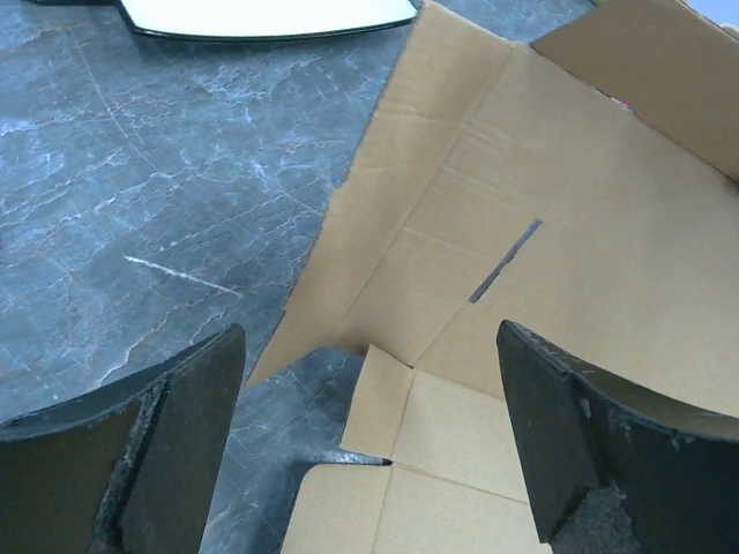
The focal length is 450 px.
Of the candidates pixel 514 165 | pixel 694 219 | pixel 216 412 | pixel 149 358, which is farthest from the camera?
pixel 149 358

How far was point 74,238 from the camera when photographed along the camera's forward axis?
247 millimetres

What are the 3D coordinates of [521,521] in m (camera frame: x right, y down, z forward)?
(0.096, 0.160, 0.297)

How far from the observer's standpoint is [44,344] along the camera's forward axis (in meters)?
0.227

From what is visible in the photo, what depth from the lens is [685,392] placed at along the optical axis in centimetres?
27.5

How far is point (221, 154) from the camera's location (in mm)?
297

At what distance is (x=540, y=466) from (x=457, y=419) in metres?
0.196

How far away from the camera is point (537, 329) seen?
26.1cm

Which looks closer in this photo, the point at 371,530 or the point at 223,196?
the point at 371,530

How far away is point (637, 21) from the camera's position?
131 millimetres

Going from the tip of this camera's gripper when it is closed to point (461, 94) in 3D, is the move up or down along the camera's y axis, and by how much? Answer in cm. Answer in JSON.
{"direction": "up", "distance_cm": 8.8}

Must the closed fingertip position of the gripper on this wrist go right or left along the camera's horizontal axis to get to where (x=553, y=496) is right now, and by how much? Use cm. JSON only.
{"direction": "right", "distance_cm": 4.3}

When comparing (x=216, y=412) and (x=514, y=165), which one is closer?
(x=216, y=412)

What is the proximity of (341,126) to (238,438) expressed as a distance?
229mm

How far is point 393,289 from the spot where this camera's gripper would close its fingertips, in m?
0.094

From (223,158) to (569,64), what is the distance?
0.706 ft

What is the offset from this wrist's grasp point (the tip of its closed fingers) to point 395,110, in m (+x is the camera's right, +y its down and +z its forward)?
(0.008, -0.077, 0.008)

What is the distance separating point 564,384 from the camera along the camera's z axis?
0.098m

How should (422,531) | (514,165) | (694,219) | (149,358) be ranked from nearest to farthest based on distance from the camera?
(514,165) → (694,219) → (149,358) → (422,531)

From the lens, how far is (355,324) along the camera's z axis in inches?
10.31

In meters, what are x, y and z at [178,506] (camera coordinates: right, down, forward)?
(-0.044, 0.051, 0.100)

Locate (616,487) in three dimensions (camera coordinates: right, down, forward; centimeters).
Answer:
(4.1, 3.6, 7.8)

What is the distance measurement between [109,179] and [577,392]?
0.902ft

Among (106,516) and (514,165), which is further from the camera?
(514,165)

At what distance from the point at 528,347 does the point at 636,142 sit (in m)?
0.127

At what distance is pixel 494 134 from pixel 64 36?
27.7 cm

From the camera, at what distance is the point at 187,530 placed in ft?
0.344
